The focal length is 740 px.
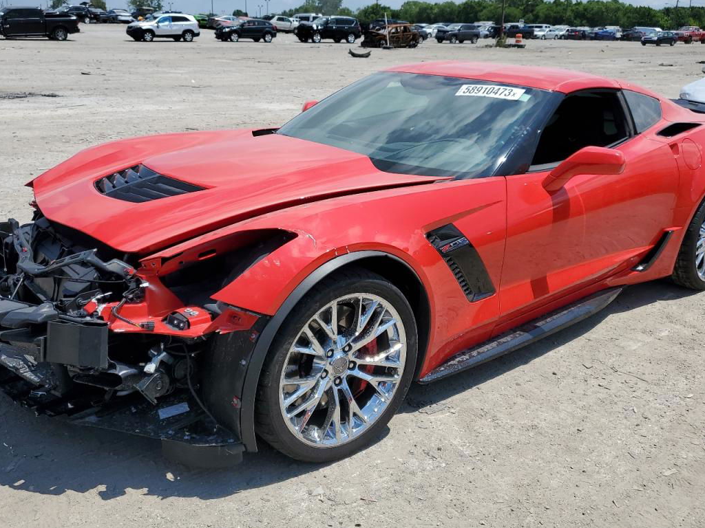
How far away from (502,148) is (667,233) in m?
1.62

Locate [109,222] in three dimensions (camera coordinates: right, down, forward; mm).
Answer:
(-993, -170, 2991)

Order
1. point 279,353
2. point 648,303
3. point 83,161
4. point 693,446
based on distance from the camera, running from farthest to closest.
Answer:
point 648,303
point 83,161
point 693,446
point 279,353

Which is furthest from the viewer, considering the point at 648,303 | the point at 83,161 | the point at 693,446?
the point at 648,303

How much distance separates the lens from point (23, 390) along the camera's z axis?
3016mm

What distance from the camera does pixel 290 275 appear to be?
268cm

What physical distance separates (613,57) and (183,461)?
3880 cm

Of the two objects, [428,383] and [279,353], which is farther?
[428,383]

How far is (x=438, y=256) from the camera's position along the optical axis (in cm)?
318

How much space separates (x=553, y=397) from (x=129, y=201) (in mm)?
2253

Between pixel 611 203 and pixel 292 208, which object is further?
pixel 611 203

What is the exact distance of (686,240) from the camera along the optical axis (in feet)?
15.9

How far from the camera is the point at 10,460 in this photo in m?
2.98

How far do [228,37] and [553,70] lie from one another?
4224cm

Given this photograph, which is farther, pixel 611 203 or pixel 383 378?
pixel 611 203

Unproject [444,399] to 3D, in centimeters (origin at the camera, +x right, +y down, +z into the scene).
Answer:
(45, 66, 363)

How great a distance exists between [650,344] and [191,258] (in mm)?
2907

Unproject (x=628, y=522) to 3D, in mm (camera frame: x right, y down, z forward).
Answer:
(1040, 975, 2808)

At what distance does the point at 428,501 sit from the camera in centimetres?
287

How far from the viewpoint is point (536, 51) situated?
44.4 meters

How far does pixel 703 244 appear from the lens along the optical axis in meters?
5.02

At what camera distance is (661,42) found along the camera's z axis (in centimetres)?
6431

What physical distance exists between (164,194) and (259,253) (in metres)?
0.68
